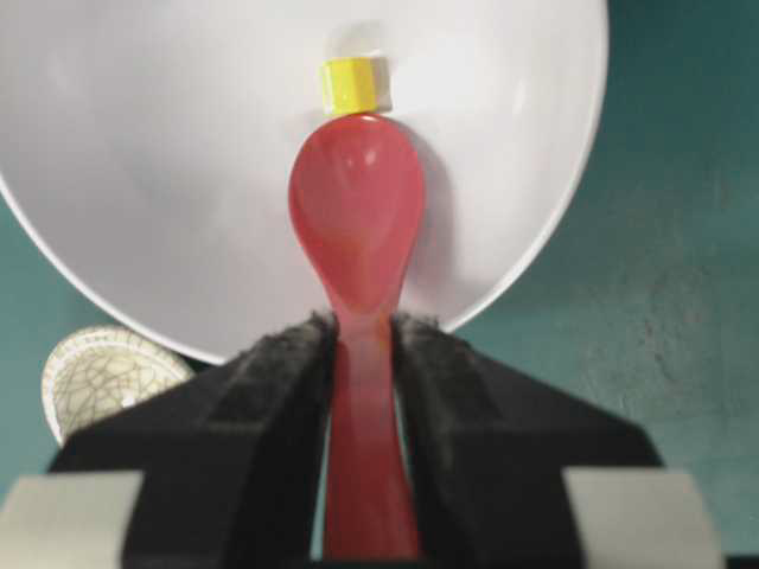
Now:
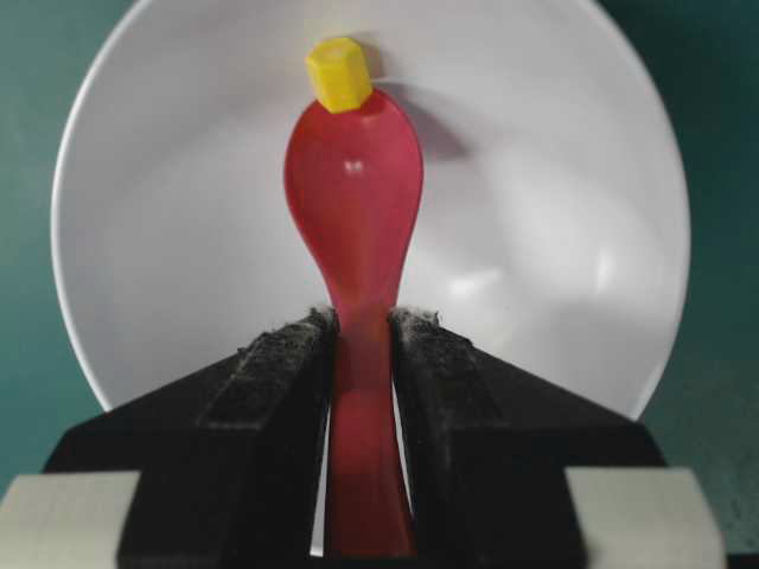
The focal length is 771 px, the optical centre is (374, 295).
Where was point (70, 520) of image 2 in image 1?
on the gripper
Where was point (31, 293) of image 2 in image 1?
out of view
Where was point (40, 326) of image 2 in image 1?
out of view
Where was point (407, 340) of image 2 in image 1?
on the gripper
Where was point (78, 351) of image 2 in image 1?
out of view
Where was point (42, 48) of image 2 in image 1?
out of view
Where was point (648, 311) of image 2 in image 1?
[573, 83]
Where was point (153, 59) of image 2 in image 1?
out of view
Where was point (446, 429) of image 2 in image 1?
on the gripper
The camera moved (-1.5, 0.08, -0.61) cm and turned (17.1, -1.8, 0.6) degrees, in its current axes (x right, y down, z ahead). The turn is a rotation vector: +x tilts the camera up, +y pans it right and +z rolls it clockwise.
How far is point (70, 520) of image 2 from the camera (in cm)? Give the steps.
In image 1: it moves with the camera, so can't triangulate
Estimated depth ≈ 7.5 cm
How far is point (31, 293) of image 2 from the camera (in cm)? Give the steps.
In image 1: out of view, so can't triangulate
Estimated depth ≈ 26.3 cm
